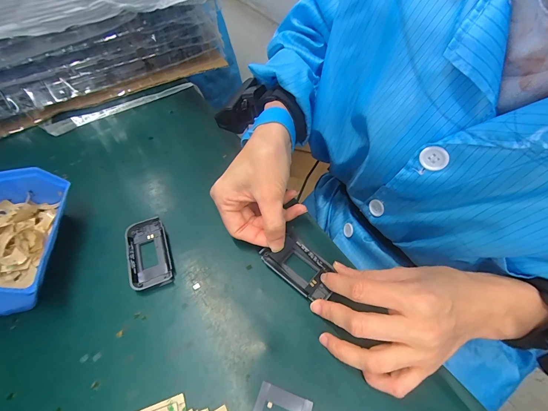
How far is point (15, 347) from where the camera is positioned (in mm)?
237

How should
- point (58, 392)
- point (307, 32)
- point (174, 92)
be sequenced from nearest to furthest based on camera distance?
point (58, 392), point (307, 32), point (174, 92)

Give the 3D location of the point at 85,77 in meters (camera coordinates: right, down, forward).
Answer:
(-0.283, -0.192, 0.421)

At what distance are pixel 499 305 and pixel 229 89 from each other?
1.02 meters

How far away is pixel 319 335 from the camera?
235 millimetres

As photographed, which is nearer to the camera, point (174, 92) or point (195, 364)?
point (195, 364)

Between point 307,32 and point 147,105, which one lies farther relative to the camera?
point 147,105

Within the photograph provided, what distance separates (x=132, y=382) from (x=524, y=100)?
0.33 metres

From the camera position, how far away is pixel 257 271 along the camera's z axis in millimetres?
271

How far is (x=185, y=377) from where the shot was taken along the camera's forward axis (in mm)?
220

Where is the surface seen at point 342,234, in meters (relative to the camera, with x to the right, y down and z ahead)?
(0.098, 0.043, 0.404)

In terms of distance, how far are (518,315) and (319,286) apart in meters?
0.15

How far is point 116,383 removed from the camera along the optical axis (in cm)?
21.9

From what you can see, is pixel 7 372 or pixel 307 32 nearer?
pixel 7 372

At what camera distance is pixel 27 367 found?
0.753ft

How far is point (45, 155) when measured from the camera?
0.38m

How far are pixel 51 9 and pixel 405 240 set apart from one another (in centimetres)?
48.9

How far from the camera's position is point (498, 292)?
21.8cm

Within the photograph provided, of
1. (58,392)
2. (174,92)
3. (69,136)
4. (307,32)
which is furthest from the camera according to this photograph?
(174,92)

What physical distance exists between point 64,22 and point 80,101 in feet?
0.37

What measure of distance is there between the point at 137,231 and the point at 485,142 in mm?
310

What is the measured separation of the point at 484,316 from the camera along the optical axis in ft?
0.70

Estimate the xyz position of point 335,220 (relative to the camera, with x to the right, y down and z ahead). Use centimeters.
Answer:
(9.3, 2.3, 42.5)
